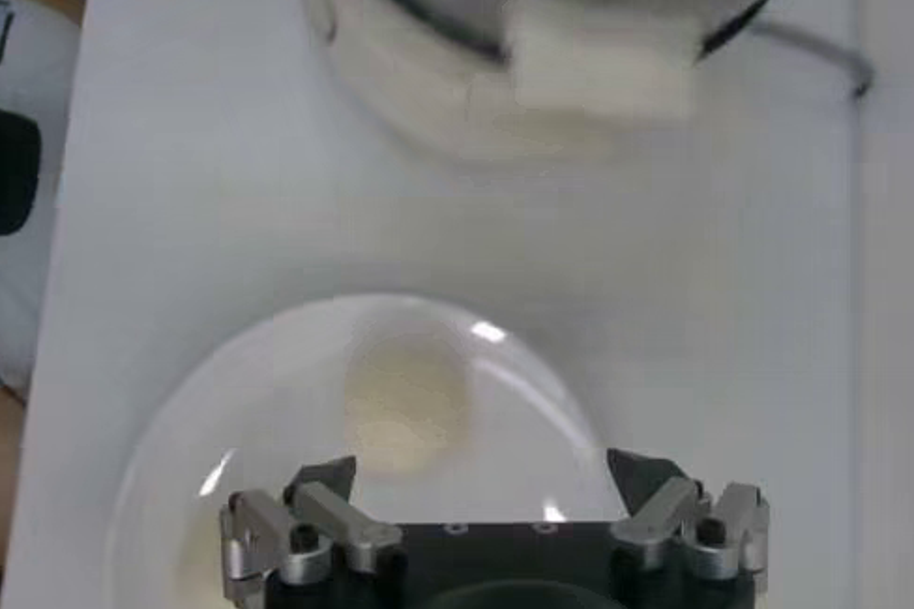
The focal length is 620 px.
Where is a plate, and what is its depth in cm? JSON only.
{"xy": [306, 392], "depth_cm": 39.6}
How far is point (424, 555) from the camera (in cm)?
15.3
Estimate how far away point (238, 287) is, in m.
0.41
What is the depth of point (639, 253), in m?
0.46
